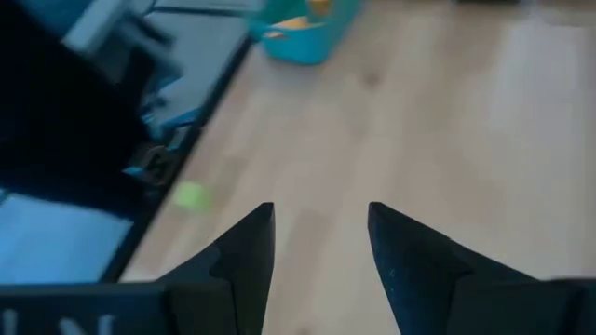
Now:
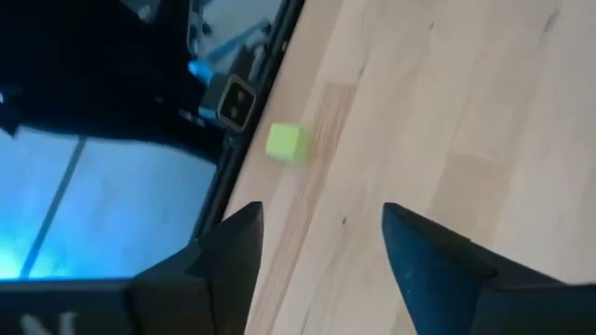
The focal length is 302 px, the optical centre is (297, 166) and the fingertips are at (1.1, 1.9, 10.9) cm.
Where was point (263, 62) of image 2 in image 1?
[183, 138]
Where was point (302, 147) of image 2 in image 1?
[204, 201]
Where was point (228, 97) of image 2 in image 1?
[153, 160]
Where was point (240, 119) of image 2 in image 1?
[160, 176]
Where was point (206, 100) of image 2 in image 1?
[130, 163]
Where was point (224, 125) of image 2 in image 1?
[146, 179]
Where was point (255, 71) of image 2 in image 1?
[175, 144]
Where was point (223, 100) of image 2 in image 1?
[148, 161]
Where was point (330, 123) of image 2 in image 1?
[226, 185]
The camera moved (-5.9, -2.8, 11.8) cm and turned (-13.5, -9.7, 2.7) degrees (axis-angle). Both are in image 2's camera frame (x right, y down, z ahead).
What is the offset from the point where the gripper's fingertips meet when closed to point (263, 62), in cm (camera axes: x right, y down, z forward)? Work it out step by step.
Match in image 1: (183, 138)
Lens distortion: small
Without the rotation = (183, 138) rotated by (13.5, 9.7, -2.7) degrees = (232, 71)
Disparity in x = 232 − 263 = -31 px
Pixels from centre = 232 − 297 = -65 px
Depth = (focal length × move right − pixels from centre × move ahead) ÷ disparity = (302 × (-5.9) − (-65) × 11.8) ÷ (-31) = (-1781.8 − (-767)) ÷ (-31) = -1014.8 ÷ (-31) = 32.7 cm
Right of the camera = (x − centre x) × depth ÷ focal length = (263 − 297) × 32.7 ÷ 302 = -3.7 cm
Down from the camera = (y − centre y) × depth ÷ focal length = (62 − 166) × 32.7 ÷ 302 = -11.3 cm
From the fingertips = (right, down, depth) − fingertips = (-3.7, -11.3, 32.7) − (1.1, 1.9, 10.9) = (-4.8, -13.2, 21.8) cm
If I closed now, would that point be between the fingertips? no
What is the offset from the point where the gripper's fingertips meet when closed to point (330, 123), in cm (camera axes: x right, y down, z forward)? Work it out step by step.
Match in image 1: (226, 185)
Lens distortion: small
Without the rotation = (226, 185) rotated by (13.5, 9.7, -2.7) degrees = (277, 116)
Disparity in x = 277 − 330 = -53 px
Pixels from centre = 277 − 297 = -20 px
Depth = (focal length × move right − pixels from centre × move ahead) ÷ disparity = (302 × (-5.9) − (-20) × 11.8) ÷ (-53) = (-1781.8 − (-236)) ÷ (-53) = -1545.8 ÷ (-53) = 29.2 cm
Right of the camera = (x − centre x) × depth ÷ focal length = (330 − 297) × 29.2 ÷ 302 = 3.2 cm
Down from the camera = (y − centre y) × depth ÷ focal length = (123 − 166) × 29.2 ÷ 302 = -4.2 cm
From the fingertips = (right, down, depth) − fingertips = (3.2, -4.2, 29.2) − (1.1, 1.9, 10.9) = (2.1, -6.1, 18.3) cm
If I closed now, would that point be between the fingertips? no
